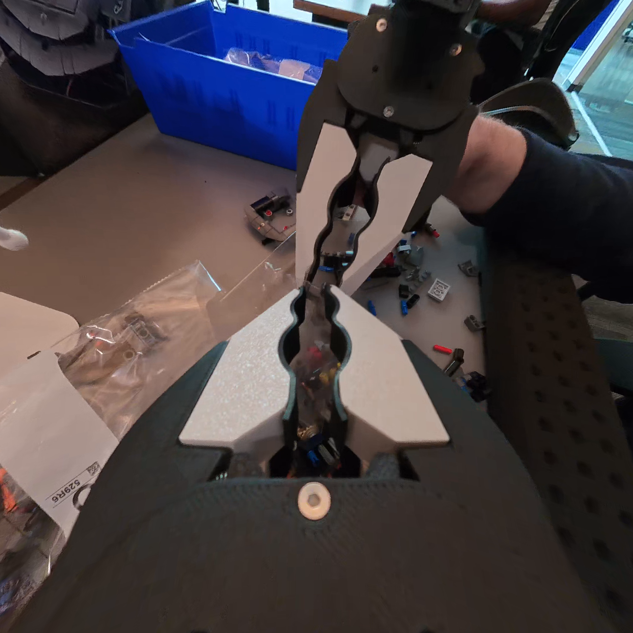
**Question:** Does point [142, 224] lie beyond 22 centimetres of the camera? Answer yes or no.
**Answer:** Yes

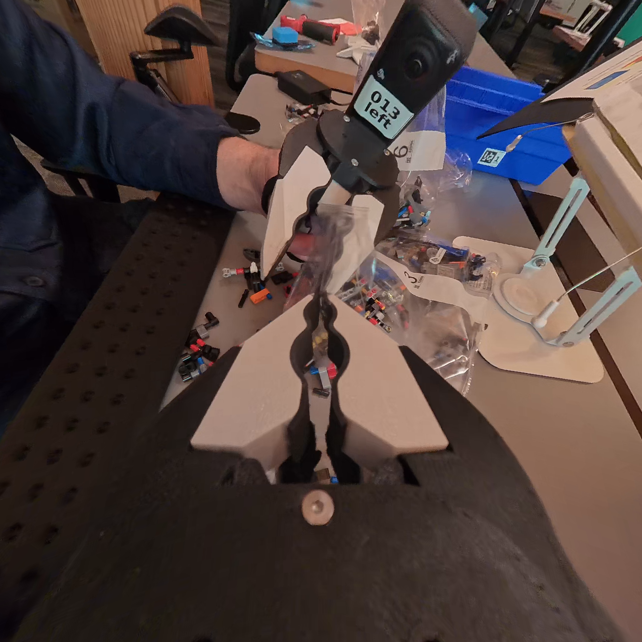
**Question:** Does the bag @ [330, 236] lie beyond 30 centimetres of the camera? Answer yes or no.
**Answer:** No

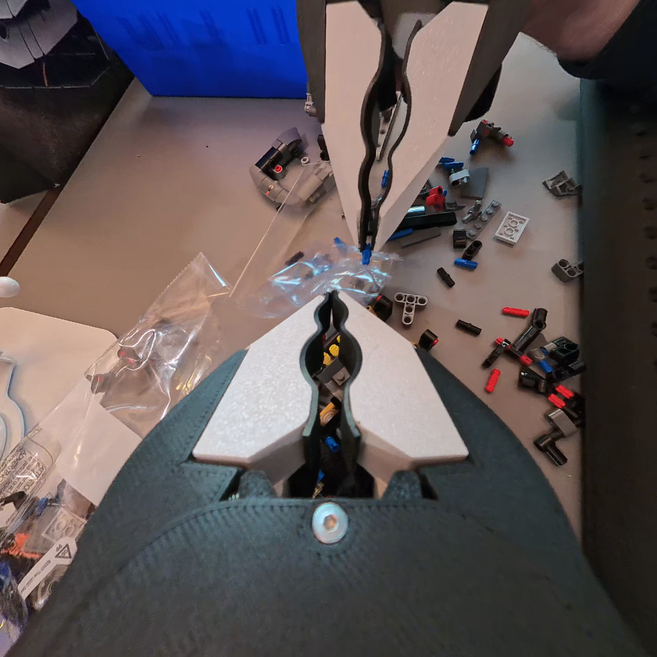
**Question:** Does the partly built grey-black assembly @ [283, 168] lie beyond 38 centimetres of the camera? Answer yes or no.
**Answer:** No

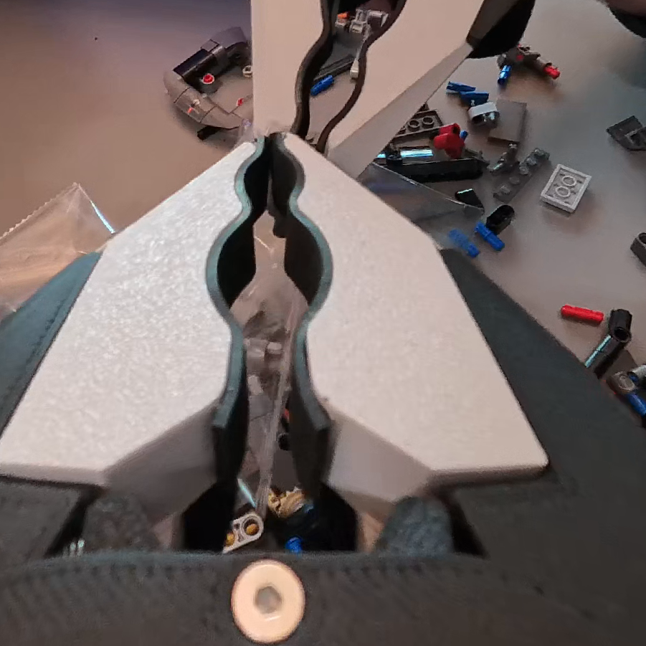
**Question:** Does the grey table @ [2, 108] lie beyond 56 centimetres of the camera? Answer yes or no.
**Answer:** No

